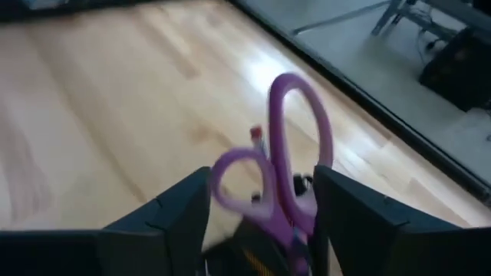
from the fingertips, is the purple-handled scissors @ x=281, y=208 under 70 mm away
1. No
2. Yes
2.
